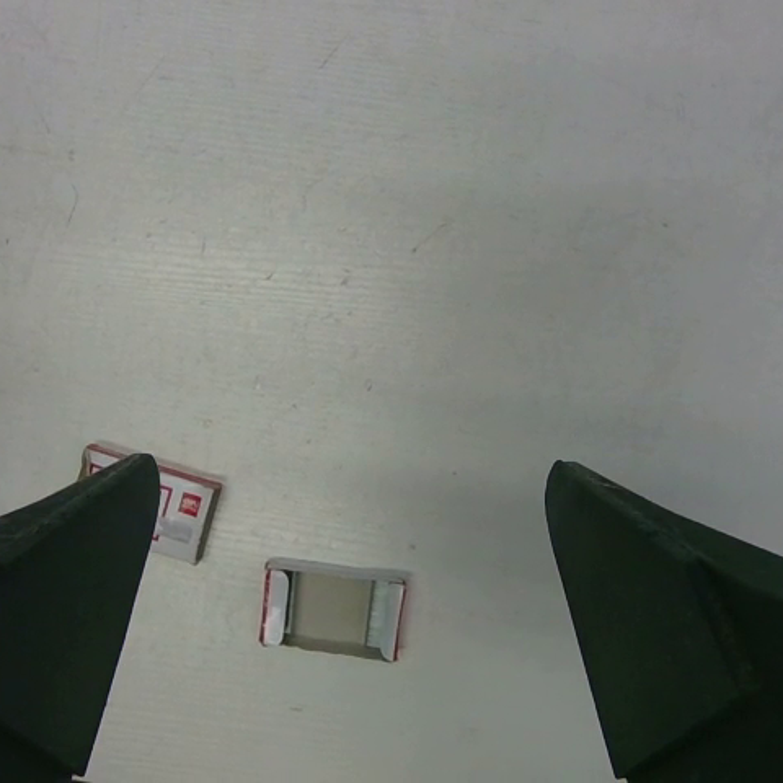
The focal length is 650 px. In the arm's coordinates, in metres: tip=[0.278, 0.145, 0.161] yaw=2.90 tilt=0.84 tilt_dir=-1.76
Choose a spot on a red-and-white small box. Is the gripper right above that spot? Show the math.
Red-and-white small box: at (191, 493)
Going straight down, the gripper lands at: (374, 418)
Gap right in the picture ≈ -0.086 m
Gap up in the picture ≈ -0.036 m
Picture right, in the arm's axes = (cos(yaw), sin(yaw)) = (cos(2.90), sin(2.90)) = (-0.971, 0.239)
Picture up, in the arm's axes = (-sin(yaw), cos(yaw)) = (-0.239, -0.971)
Move = gap right × picture right + gap up × picture up = -0.086 × (-0.971, 0.239) + (-0.036) × (-0.239, -0.971) = (0.092, 0.014) m
New position = tip + move = (0.278, 0.145) + (0.092, 0.014) = (0.370, 0.159) m
Length of the move = √(0.092² + 0.014²) = 0.093 m
Lined up (within 0.02 m)? 0.093 ≥ 0.02, so no
